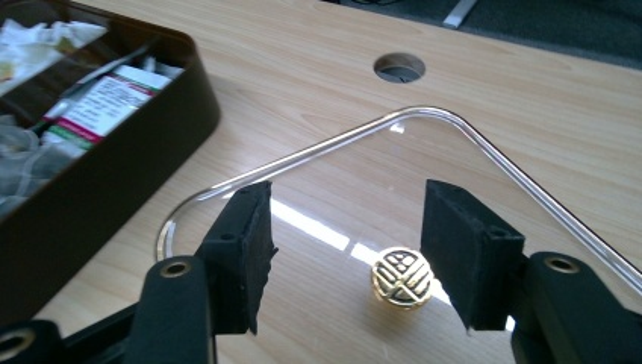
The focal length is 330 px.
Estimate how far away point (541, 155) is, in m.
0.246
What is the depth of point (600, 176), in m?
0.232
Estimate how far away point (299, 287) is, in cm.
20.1
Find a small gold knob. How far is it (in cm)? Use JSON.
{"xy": [400, 276], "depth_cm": 18.1}
